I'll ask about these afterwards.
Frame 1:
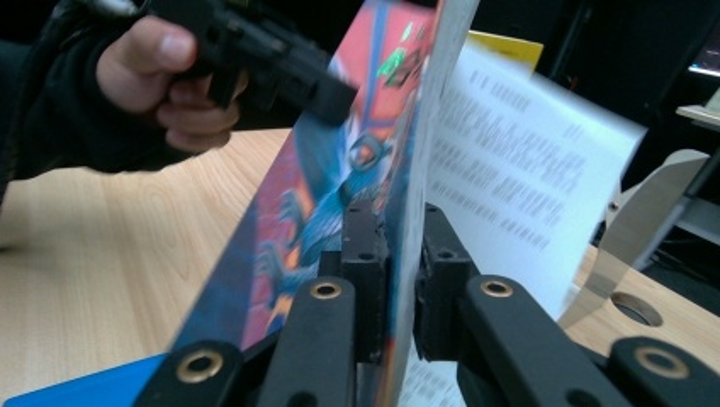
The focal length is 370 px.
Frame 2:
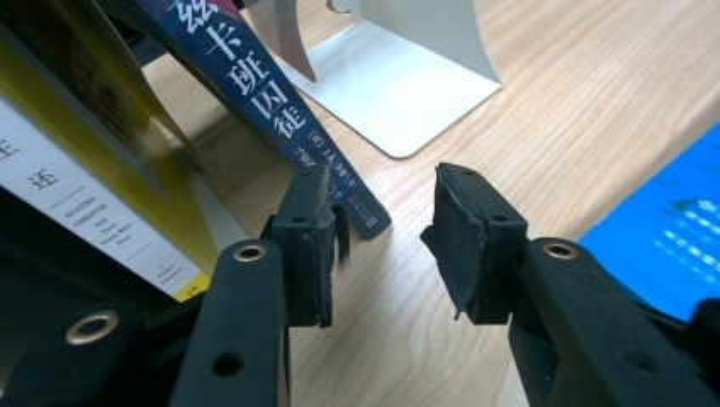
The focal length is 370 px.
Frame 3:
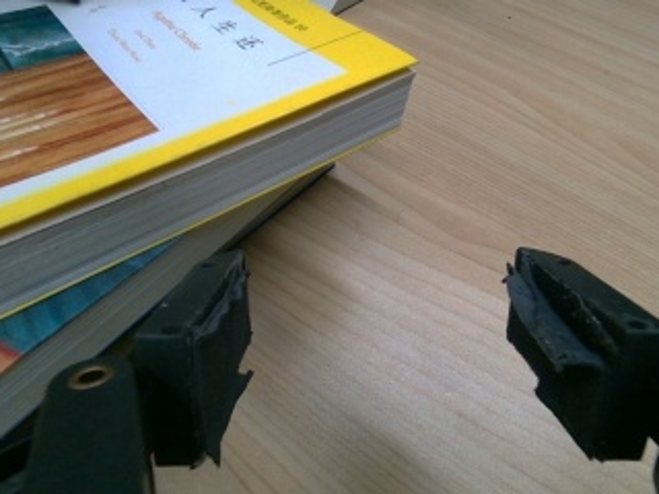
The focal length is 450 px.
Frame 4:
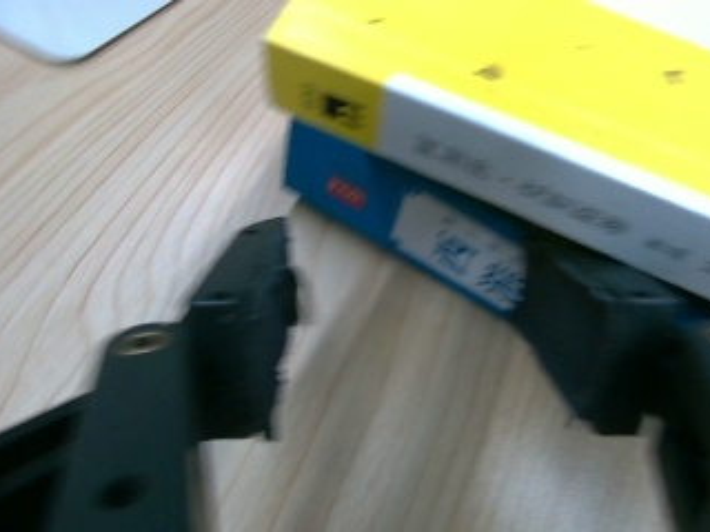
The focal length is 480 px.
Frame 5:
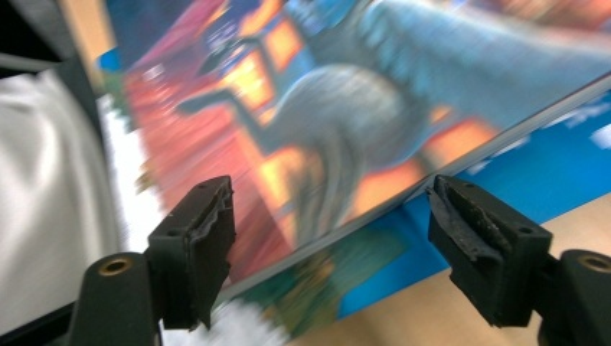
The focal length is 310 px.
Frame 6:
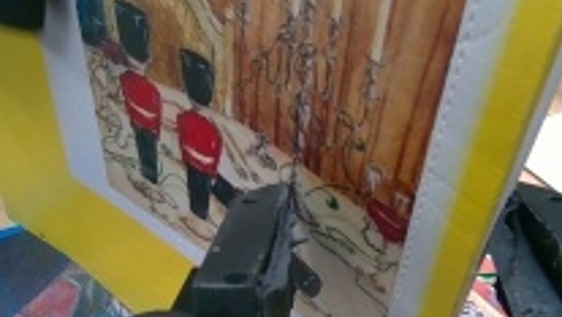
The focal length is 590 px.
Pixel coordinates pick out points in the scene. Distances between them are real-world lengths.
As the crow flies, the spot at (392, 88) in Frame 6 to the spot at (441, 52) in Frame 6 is 0.9 centimeters.
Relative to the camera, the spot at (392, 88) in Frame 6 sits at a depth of 7.9 centimeters.
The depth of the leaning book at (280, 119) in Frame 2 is 10.6 centimeters.
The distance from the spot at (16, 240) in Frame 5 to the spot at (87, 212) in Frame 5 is 3.7 centimeters.
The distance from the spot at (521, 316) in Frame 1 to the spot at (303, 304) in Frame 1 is 3.7 centimeters.
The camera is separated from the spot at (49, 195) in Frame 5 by 20.2 centimeters.
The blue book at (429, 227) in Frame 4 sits 11.4 centimeters from the camera.
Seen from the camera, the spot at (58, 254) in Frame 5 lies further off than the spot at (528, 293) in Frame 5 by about 12.2 centimeters.
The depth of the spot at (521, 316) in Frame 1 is 6.1 centimeters.
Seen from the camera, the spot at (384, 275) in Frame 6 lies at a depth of 9.0 centimeters.
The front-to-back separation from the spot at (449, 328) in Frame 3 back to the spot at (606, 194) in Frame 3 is 4.7 centimeters.
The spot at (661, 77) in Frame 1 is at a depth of 140.8 centimeters.
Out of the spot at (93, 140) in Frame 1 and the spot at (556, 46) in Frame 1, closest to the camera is the spot at (93, 140) in Frame 1.
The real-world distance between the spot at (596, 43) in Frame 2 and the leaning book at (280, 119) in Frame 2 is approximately 22.8 centimeters.
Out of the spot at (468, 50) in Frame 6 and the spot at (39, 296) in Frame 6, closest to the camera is the spot at (468, 50) in Frame 6.
